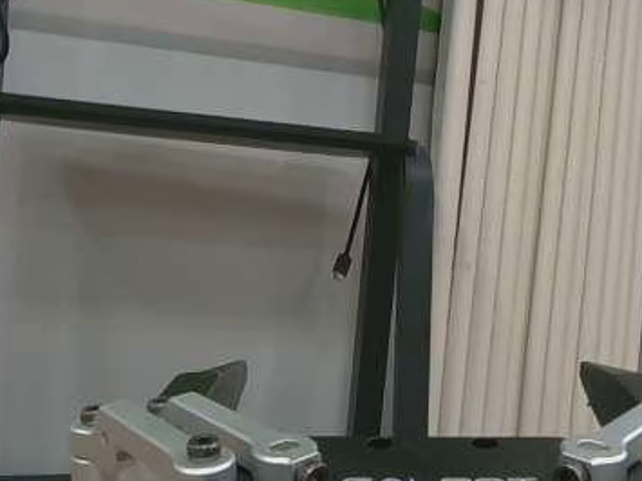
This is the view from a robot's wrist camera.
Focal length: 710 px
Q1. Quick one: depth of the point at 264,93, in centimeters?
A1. 104.9 centimetres

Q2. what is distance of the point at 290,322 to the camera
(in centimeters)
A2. 110.3 centimetres

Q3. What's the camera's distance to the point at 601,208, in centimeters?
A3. 103.7 centimetres

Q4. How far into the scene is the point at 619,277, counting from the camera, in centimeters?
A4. 106.0 centimetres

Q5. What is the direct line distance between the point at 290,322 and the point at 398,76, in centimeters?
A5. 41.2 centimetres

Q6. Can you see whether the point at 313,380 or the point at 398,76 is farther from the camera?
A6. the point at 313,380

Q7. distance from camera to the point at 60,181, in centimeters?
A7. 99.3 centimetres

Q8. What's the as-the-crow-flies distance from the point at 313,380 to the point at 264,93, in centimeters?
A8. 45.1 centimetres

